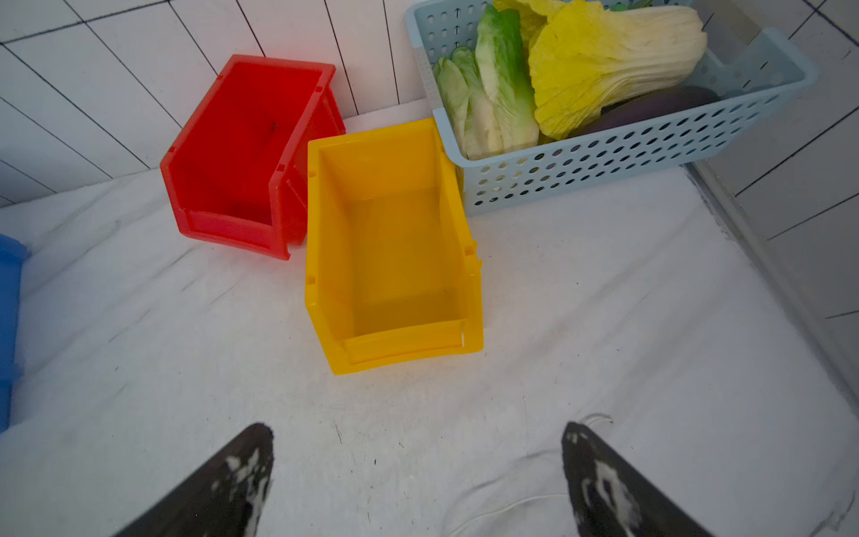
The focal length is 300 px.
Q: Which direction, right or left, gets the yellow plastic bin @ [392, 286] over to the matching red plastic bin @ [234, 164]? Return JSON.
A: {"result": "left"}
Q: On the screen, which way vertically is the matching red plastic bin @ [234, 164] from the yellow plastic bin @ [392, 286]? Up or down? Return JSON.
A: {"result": "up"}
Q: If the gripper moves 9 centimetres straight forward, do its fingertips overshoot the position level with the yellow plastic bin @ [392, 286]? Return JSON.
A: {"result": false}
